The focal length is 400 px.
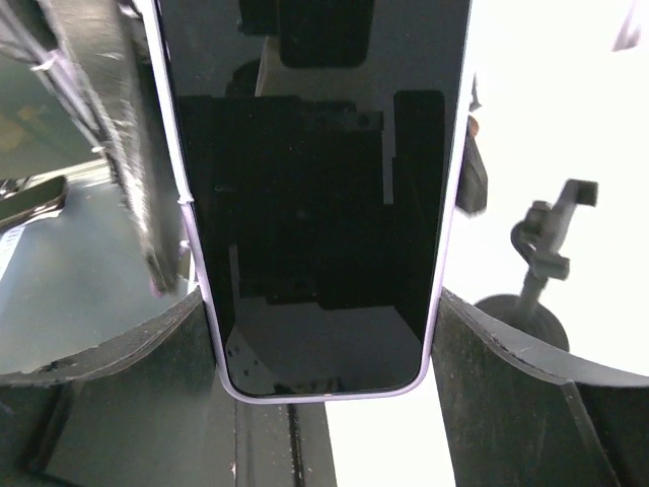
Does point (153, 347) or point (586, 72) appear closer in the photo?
point (153, 347)

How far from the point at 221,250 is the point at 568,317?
1.496 feet

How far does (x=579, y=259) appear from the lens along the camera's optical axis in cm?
48.6

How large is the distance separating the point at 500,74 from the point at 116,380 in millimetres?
882

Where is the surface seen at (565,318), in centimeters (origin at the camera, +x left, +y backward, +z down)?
(-26.7, -44.5, 8.1)

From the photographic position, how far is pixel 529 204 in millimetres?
552

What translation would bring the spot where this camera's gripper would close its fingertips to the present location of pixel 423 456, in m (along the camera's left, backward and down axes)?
(-0.094, -0.237, 0.189)

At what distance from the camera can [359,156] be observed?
0.100m

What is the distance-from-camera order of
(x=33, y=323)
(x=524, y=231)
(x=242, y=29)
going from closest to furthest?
(x=242, y=29)
(x=524, y=231)
(x=33, y=323)

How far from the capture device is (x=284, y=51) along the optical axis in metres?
0.087

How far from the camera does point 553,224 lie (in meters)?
0.273

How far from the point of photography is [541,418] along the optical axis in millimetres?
64

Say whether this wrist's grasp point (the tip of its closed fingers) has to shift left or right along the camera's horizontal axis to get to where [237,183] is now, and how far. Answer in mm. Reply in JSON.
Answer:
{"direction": "left", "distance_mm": 22}

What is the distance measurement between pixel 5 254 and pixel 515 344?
868mm

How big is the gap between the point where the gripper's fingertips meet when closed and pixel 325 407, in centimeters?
32.3

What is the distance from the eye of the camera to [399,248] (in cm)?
11.3

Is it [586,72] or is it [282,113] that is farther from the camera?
[586,72]

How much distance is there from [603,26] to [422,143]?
2.945 feet

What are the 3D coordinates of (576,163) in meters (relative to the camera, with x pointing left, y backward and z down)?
(-0.366, -0.581, -0.122)

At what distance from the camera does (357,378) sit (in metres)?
0.135

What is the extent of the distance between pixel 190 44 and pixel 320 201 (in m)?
0.047

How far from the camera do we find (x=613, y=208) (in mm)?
522

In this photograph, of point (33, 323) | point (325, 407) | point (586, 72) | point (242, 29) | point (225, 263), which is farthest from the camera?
point (586, 72)

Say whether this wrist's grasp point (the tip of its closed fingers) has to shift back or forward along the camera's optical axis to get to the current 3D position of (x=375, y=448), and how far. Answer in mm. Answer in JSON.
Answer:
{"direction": "forward", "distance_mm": 248}

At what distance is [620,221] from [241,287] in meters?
0.564

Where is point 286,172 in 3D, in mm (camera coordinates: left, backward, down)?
(11, -101, -19)
